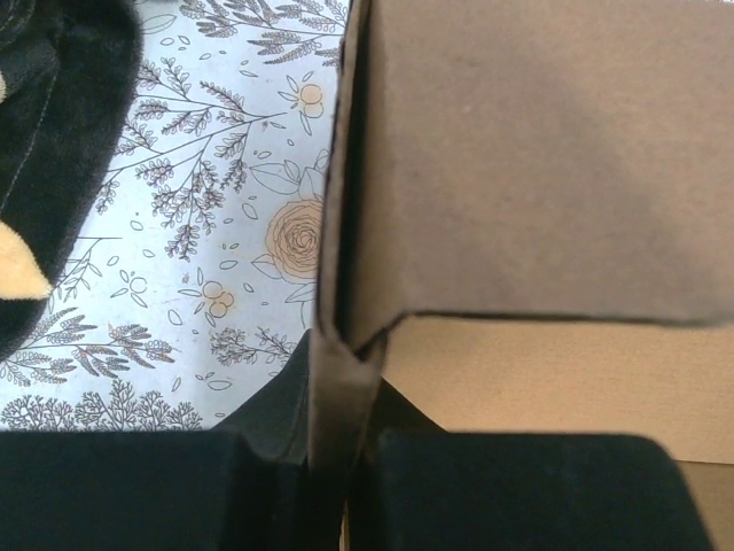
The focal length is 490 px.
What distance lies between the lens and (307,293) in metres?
0.234

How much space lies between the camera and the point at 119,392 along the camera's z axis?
229mm

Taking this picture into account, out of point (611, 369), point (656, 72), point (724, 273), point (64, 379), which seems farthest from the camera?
point (64, 379)

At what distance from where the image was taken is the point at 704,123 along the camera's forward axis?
0.079 metres

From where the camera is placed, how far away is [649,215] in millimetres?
66

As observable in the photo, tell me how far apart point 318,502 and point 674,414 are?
0.199 metres

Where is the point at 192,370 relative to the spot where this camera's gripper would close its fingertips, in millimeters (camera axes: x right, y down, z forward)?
(-74, 25, 82)

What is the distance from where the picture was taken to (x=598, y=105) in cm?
7.8

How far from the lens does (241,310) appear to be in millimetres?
233

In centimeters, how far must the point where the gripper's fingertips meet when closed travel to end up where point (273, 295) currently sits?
9.3

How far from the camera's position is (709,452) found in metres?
0.228

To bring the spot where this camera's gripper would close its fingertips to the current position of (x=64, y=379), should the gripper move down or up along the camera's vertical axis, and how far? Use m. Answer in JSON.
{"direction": "down", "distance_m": 0.030}

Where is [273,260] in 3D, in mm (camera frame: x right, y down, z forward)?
(-45, -7, 236)

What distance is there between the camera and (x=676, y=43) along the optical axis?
0.303ft

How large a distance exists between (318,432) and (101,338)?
20.1 centimetres

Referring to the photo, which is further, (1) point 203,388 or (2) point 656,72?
(1) point 203,388

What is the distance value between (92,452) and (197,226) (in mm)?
217

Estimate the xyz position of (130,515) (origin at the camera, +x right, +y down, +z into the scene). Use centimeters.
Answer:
(-1.5, 1.5, 3.0)

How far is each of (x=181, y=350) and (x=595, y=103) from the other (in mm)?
207

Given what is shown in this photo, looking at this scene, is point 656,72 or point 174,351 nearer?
point 656,72

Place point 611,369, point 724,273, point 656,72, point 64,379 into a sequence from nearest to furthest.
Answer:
1. point 724,273
2. point 656,72
3. point 611,369
4. point 64,379

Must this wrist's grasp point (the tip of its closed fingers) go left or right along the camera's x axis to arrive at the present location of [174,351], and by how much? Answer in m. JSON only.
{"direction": "left", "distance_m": 0.082}

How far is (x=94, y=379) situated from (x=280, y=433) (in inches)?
7.70

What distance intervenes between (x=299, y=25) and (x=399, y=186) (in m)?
0.217

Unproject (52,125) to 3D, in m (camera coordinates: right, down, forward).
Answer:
(-0.155, -0.074, 0.233)

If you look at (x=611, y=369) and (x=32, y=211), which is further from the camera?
(x=32, y=211)

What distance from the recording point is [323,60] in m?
0.244
